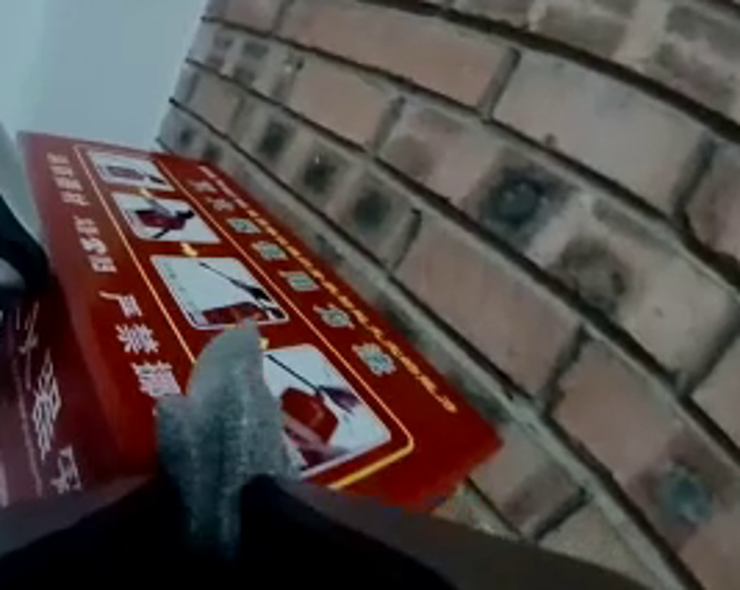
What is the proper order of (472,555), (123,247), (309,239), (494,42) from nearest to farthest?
(472,555) → (123,247) → (494,42) → (309,239)

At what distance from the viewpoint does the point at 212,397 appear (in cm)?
10.2

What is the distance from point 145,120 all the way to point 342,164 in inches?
14.01

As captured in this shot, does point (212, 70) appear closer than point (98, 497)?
No

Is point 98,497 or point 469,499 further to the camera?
point 469,499

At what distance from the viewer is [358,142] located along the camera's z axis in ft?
1.041

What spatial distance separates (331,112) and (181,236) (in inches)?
6.82

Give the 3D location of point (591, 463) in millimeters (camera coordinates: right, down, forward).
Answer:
(123, 89, 225)

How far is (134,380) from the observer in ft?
0.426

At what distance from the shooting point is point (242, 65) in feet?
1.322

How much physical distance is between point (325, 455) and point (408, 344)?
4.70 inches

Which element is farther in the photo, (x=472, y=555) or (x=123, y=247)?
(x=123, y=247)

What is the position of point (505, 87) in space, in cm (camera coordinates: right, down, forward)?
(9.0, -12.5, 25.3)

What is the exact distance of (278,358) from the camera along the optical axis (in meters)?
0.190

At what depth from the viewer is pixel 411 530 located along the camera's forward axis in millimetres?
75

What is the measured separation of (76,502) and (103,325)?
0.092 metres

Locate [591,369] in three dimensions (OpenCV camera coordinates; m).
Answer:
(0.120, 0.040, 0.229)

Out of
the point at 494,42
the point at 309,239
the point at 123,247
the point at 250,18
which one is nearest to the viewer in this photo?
the point at 123,247

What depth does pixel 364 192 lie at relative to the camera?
12.40 inches

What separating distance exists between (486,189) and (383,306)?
10.3 centimetres

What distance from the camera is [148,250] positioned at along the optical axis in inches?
8.06

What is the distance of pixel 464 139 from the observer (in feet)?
0.885

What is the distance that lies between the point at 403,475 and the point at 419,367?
86 millimetres
